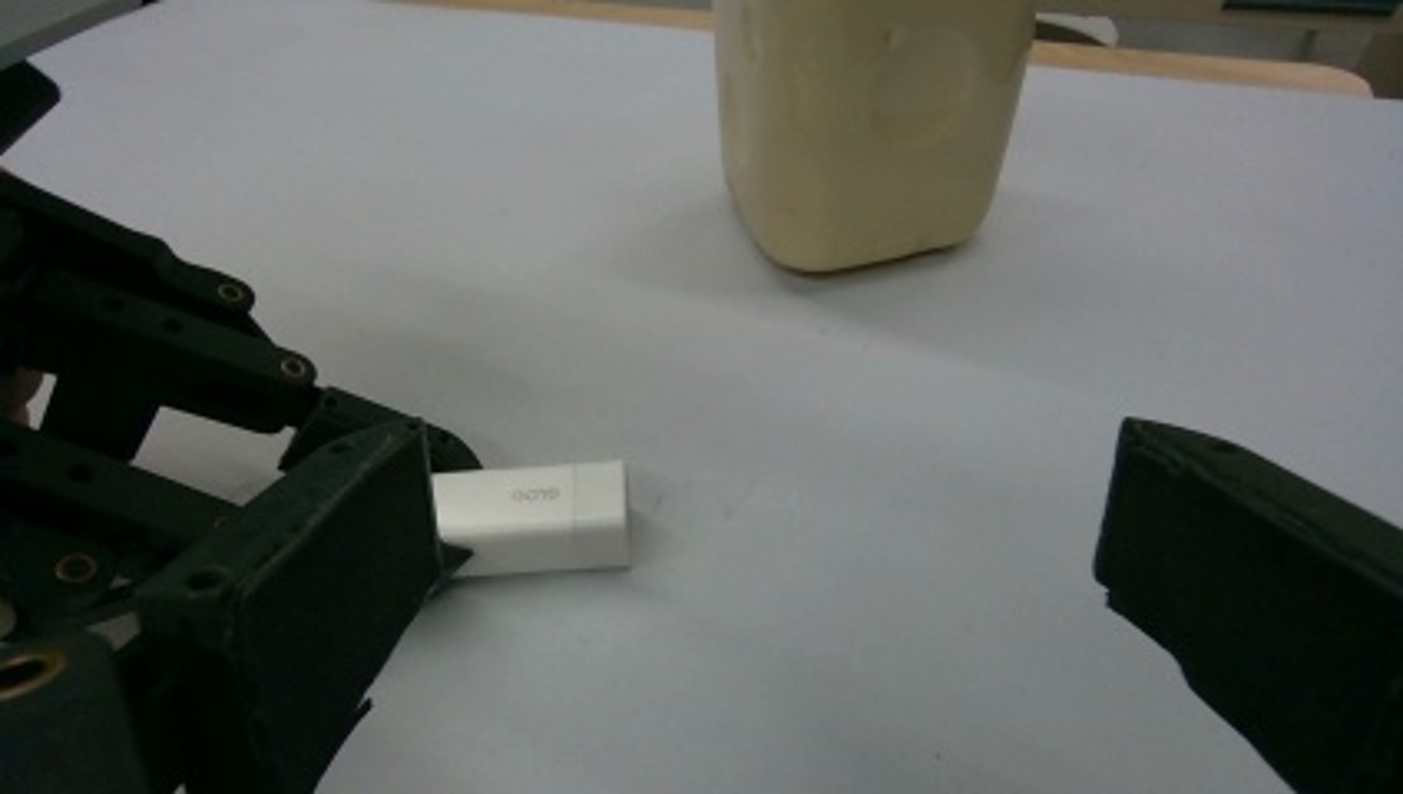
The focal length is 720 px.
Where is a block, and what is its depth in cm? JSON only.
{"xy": [541, 514], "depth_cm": 15.9}
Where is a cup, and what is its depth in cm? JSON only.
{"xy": [868, 133], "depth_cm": 20.6}
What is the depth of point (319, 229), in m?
0.299
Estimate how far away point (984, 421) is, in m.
0.195
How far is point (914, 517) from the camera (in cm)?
17.5
